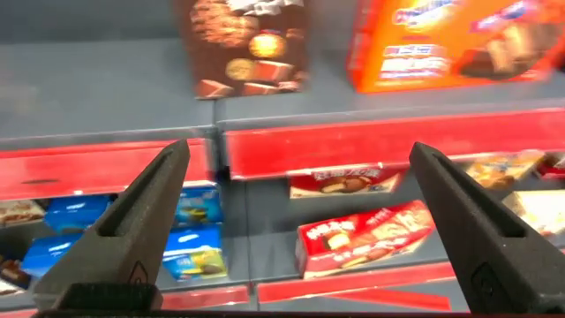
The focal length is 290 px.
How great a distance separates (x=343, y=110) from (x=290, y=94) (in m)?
0.048

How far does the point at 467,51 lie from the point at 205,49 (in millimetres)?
203

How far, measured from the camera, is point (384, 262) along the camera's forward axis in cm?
57.5

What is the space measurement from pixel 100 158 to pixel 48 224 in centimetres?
46.8

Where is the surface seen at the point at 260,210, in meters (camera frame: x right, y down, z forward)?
(-0.045, 0.115, 0.634)

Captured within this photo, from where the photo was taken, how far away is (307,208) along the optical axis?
2.086 ft

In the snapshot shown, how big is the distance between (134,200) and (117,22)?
0.319m

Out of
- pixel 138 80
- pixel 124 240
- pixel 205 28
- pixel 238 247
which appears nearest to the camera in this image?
pixel 124 240

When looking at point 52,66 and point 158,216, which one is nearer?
point 158,216

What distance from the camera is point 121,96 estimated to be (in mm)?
247

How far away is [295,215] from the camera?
2.060 feet

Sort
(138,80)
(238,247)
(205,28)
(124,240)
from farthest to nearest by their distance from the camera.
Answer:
(238,247) → (138,80) → (205,28) → (124,240)

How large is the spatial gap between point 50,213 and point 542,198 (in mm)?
843

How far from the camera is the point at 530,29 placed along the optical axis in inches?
8.58

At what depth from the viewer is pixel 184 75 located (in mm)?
266

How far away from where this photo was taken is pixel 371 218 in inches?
20.43

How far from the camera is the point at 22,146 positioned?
0.217m

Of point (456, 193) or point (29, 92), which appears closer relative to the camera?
point (456, 193)

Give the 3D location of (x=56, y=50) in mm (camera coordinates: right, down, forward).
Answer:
(-225, -107, 286)

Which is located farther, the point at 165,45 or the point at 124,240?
the point at 165,45

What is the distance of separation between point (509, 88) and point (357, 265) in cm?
41.5

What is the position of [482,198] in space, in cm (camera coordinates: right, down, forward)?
(6.2, 1.2, 8.8)

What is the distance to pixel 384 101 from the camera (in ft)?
0.788
